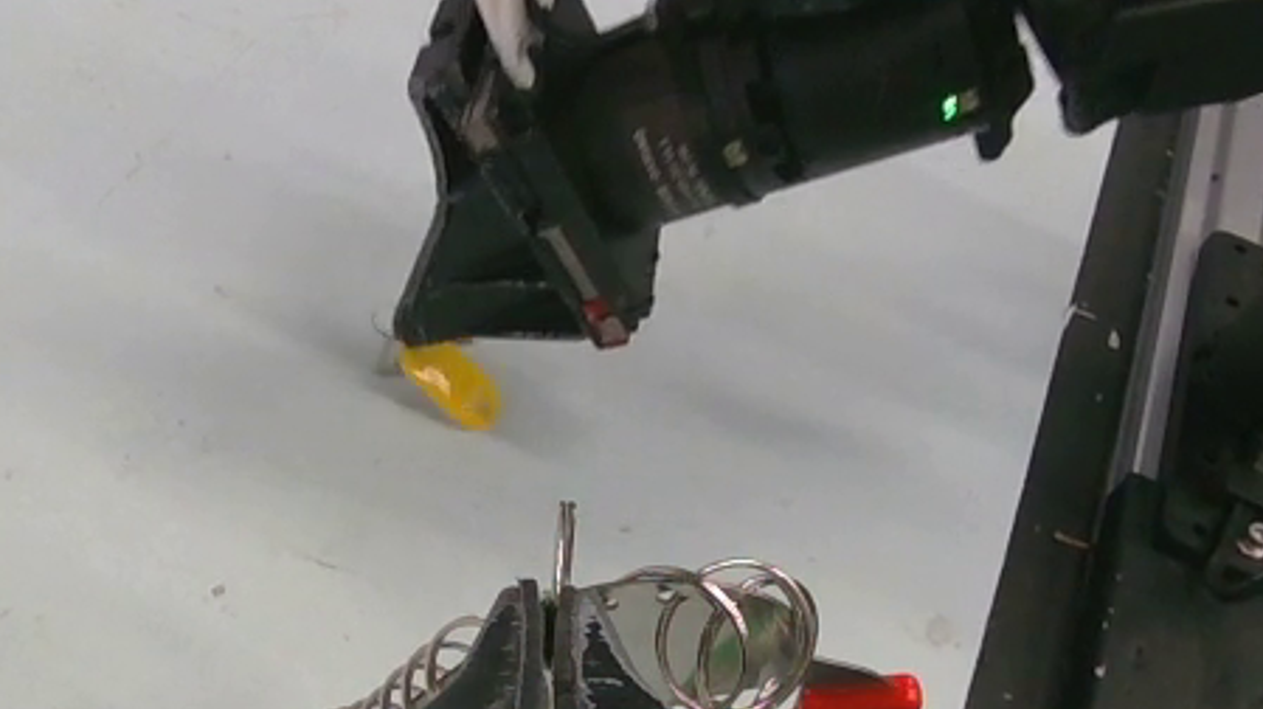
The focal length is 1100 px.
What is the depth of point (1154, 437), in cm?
45.9
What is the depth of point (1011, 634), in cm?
40.7
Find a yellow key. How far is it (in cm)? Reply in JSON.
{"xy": [443, 369], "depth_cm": 40.6}
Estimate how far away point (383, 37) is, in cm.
53.8
